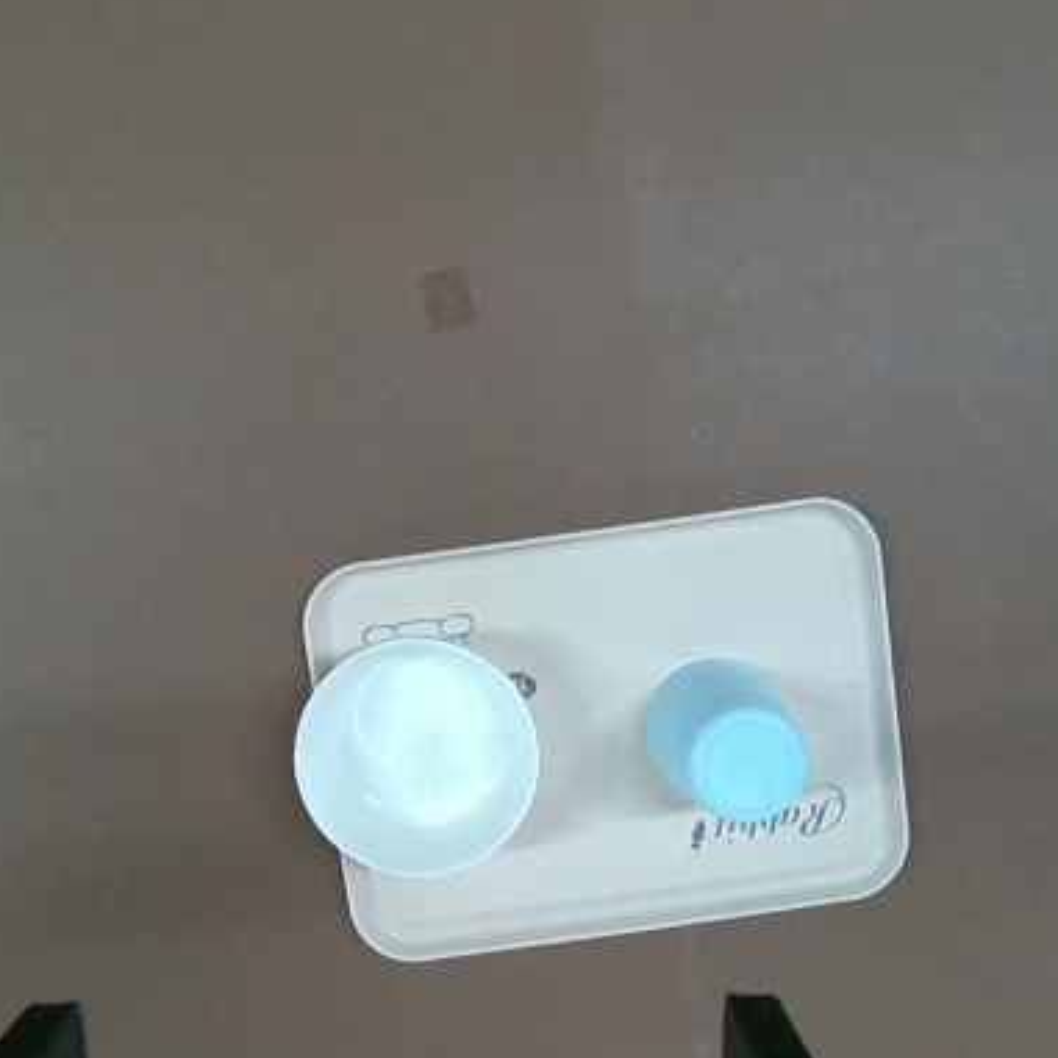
Query: Grasp planning: width of the white bowl at (417, 756)?
Result: 5 inches
Query: Work out how far the tray at (831, 573) is from the camera's viewpoint.
Result: 23 inches
Query: Not the pixel distance, the real one: how far is the white bowl at (417, 756) from the tray at (831, 573)?
Result: 9 inches
